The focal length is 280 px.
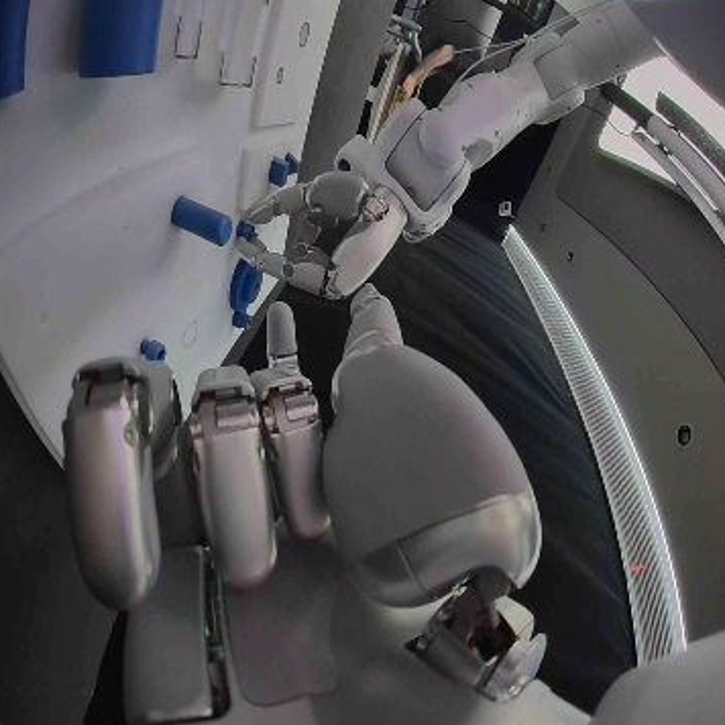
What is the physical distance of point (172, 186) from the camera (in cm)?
12.9

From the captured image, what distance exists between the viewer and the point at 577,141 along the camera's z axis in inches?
70.12

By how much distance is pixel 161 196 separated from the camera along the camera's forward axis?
0.405 feet

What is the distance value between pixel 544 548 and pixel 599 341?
1219 millimetres

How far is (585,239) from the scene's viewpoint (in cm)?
160.7

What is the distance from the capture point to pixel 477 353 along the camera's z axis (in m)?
1.251

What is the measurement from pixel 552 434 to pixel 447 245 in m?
1.311

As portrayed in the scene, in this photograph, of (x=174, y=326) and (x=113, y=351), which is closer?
(x=113, y=351)

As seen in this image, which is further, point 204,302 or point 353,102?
point 353,102

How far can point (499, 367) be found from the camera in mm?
1258

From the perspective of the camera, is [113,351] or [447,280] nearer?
[113,351]

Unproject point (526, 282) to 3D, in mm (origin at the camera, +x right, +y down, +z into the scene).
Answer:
(1489, -564, 2179)

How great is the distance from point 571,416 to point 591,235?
3.851 feet

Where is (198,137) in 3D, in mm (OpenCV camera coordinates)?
(-110, -120, 138)

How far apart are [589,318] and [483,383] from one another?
3.591 ft

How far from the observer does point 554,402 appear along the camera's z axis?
128.3 centimetres

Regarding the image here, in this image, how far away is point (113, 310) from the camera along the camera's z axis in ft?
0.365

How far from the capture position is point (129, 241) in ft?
0.360

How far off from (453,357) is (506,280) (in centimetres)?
129.8

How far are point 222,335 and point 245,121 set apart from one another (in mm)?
189

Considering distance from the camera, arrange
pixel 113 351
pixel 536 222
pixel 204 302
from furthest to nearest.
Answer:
1. pixel 536 222
2. pixel 204 302
3. pixel 113 351

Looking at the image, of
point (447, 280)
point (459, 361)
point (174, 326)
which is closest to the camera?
point (174, 326)

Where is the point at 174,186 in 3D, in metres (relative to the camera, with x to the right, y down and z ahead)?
(-0.117, -0.086, 0.131)
